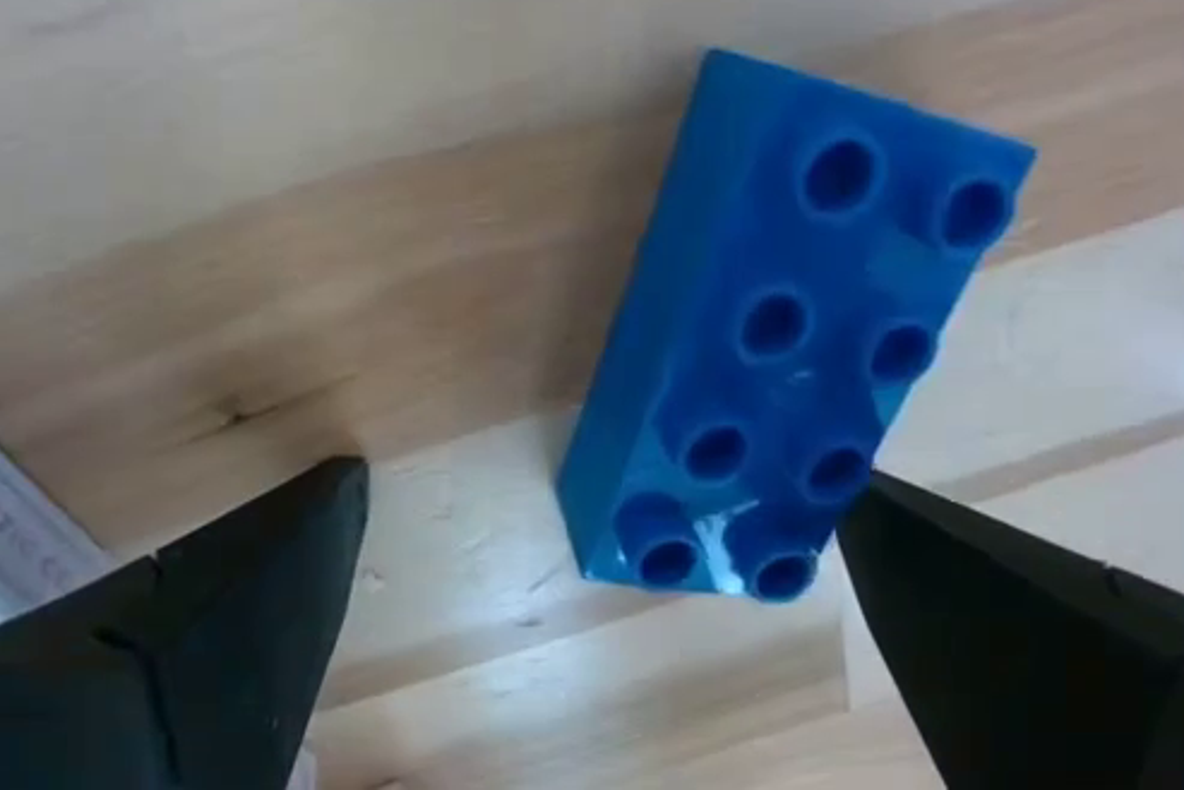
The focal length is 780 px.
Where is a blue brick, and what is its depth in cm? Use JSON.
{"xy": [834, 202], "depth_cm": 7.5}
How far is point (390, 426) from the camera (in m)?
0.10
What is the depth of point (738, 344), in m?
0.08
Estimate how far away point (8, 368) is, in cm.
9.1
